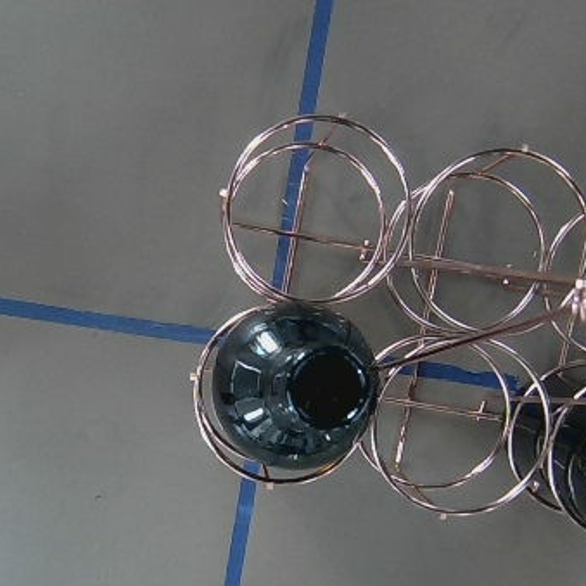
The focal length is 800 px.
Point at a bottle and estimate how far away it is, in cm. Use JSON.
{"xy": [294, 375], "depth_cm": 24.0}
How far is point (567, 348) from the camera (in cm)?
48.7
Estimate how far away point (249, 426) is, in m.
0.330
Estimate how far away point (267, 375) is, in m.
0.311
